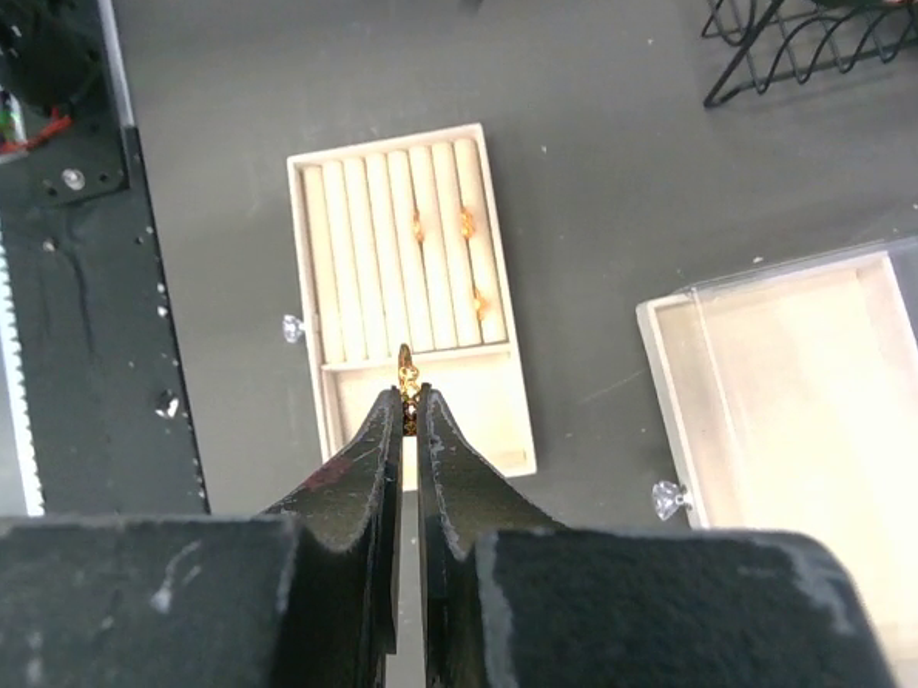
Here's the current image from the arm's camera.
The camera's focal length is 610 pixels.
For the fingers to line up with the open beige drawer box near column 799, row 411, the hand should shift 21.8 cm right.
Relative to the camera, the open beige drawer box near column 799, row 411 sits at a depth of 34.6 cm.
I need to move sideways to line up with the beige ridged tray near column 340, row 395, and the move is 5.6 cm left.
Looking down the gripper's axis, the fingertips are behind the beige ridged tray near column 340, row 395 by 14.6 cm.
